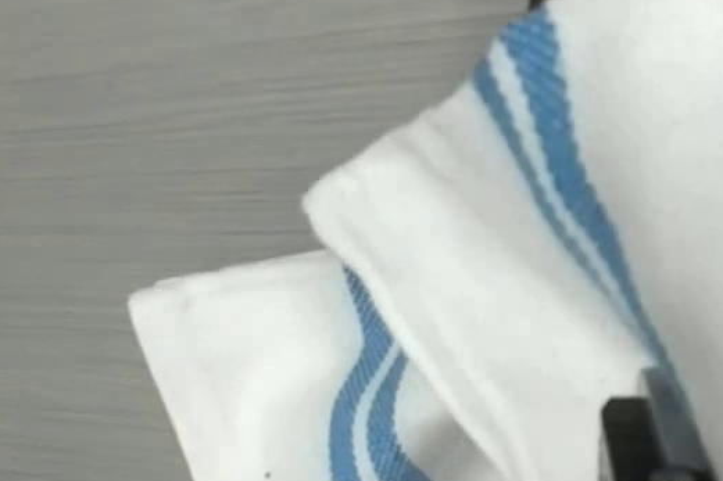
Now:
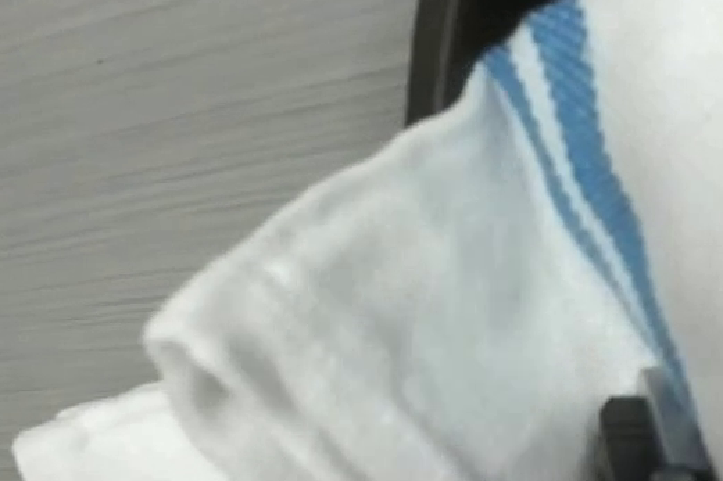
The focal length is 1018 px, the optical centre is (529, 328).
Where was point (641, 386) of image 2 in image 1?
moved
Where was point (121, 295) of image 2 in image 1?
[220, 188]
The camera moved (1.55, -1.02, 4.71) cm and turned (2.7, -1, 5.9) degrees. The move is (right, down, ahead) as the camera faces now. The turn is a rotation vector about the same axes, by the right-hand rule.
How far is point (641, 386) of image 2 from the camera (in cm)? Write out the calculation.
In image 1: it moved, so can't triangulate
Estimated depth ≈ 15.8 cm
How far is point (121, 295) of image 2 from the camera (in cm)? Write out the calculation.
In image 1: (220, 188)
Lens distortion: small
Without the rotation = (220, 188) rotated by (-2.7, 1, -5.9) degrees = (231, 268)
Parallax in x = 231 - 121 = 110 px
Pixels from centre = 231 - 529 = -298 px
Depth = (focal length · move right - pixels from centre · move ahead) / parallax = (1018 · 1.55 - (-298) · 4.71) / 110 = (1577.9 - (-1403.58)) / 110 = 2981.48 / 110 = 27.1 cm
